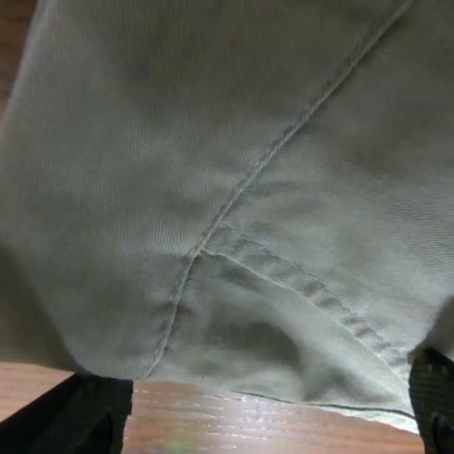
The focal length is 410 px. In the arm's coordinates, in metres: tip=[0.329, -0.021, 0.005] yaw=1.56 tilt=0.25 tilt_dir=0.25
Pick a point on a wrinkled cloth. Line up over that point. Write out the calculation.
Wrinkled cloth: pixel (310, 187)
Spot straight below the gripper: (268, 358)
Offset right in the image ≈ 0.007 m
Offset up in the image ≈ 0.048 m
Image right, in the arm's axes = (cos(yaw), sin(yaw)) = (cos(1.56), sin(1.56)) = (0.011, 1.000)
Image up, in the arm's axes = (-sin(yaw), cos(yaw)) = (-1.000, 0.011)
Move = offset right * image right + offset up * image up = 0.007 * (0.011, 1.000) + 0.048 * (-1.000, 0.011) = (-0.048, 0.008) m
Goal = tip + move = (0.329, -0.021) + (-0.048, 0.008) = (0.281, -0.013) m
Distance to move = sqrt((-0.048)^2 + 0.008^2) = 0.049 m
Lined up to begin with (within 0.02 m)? 0.049 >= 0.02, so no
